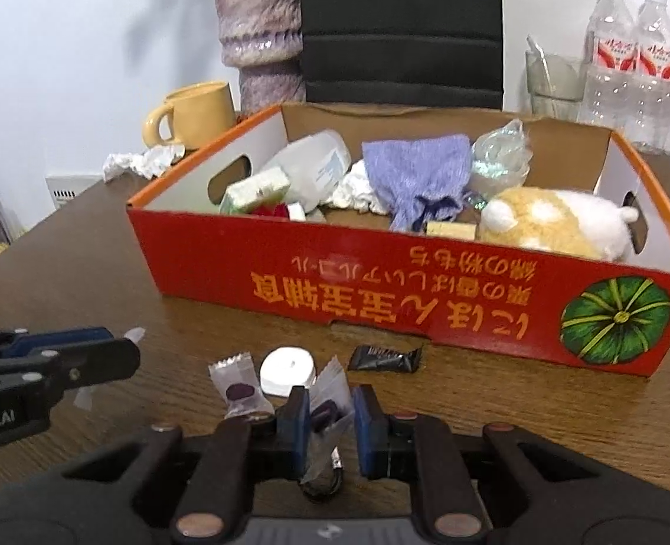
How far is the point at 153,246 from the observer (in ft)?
0.880

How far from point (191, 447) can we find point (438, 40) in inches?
20.17

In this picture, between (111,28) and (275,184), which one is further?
(111,28)

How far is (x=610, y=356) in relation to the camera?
0.644 ft

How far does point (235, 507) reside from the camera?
0.194 feet

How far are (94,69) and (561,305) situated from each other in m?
1.044

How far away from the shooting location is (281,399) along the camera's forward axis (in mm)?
215

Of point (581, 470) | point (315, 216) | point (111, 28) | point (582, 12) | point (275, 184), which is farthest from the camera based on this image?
point (111, 28)

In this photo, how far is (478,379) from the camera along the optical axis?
0.214 metres

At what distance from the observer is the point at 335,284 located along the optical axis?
23.3 centimetres

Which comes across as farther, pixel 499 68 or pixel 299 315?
pixel 499 68

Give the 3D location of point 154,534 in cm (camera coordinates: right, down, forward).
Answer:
(-2.6, 3.7, 5.1)

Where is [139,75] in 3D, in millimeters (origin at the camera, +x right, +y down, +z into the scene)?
(-411, -420, 796)

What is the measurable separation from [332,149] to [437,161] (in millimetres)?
89

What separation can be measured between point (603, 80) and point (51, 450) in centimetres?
66.2

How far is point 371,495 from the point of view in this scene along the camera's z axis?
170 millimetres

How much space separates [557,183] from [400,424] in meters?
0.352

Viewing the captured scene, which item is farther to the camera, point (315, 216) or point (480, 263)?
point (315, 216)

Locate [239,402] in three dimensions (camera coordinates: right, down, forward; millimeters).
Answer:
(-47, 64, 209)

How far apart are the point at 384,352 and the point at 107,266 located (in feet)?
0.834

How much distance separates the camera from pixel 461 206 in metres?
0.279

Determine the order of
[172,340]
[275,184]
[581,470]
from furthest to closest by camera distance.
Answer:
[275,184] > [172,340] > [581,470]

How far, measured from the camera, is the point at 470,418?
196 mm
